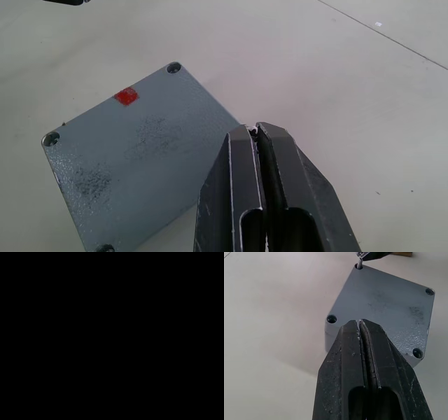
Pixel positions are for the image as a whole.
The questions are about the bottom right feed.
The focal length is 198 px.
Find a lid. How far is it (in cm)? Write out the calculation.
Position in the image: (389, 304)
Edge pixels: (332, 306), (429, 323)
Span in the image = √((429 − 332)² + (323 − 306)²) = 98 px
Physical span ≈ 7.3 cm
Depth = focal length × physical span / span in the image = 198 × 7.3 / 98 = 14.7 cm
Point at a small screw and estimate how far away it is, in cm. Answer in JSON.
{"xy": [359, 263], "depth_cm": 16.5}
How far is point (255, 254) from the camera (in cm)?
25.8
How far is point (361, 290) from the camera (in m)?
0.153
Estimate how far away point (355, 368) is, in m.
0.061
